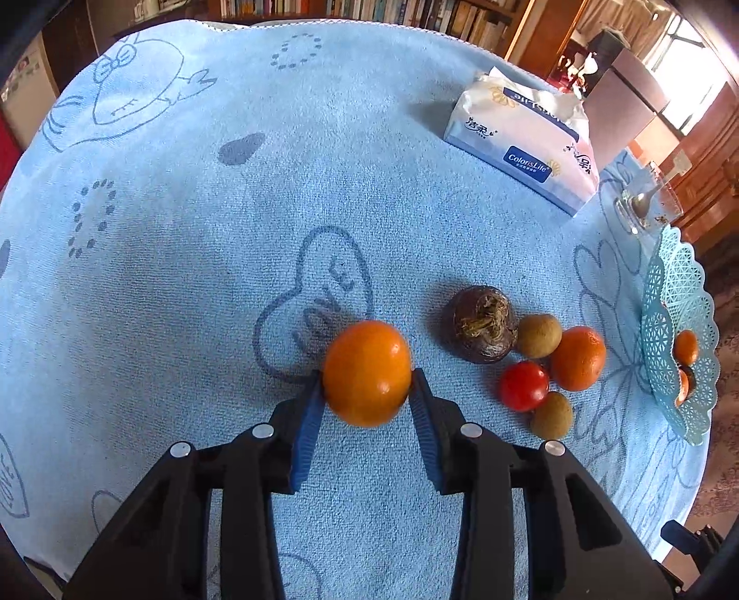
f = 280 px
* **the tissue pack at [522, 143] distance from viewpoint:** 15.4 centimeters
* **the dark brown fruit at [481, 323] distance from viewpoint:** 12.2 centimeters
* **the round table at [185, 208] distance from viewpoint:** 13.9 centimeters
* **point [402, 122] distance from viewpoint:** 18.4 centimeters
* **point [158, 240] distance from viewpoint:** 13.0 centimeters
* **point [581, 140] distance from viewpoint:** 15.0 centimeters
